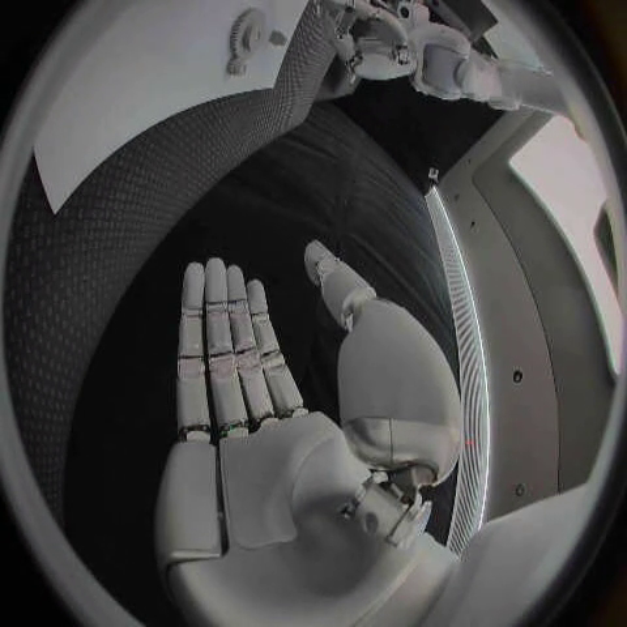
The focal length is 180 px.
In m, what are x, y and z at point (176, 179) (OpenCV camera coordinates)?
(-0.178, -0.146, 0.173)

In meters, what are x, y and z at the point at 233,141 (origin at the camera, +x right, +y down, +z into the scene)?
(-0.140, -0.257, 0.251)

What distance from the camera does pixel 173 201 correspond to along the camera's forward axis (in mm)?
189

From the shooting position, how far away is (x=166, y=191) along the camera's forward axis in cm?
16.5

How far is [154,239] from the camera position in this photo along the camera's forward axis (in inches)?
7.30

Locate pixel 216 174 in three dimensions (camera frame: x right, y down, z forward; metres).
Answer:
(-0.171, -0.207, 0.262)

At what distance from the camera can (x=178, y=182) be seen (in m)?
0.18

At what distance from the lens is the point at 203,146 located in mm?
186

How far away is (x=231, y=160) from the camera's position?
287 mm

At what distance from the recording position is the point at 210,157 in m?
0.22

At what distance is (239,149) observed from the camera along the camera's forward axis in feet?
0.95

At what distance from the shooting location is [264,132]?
13.50 inches
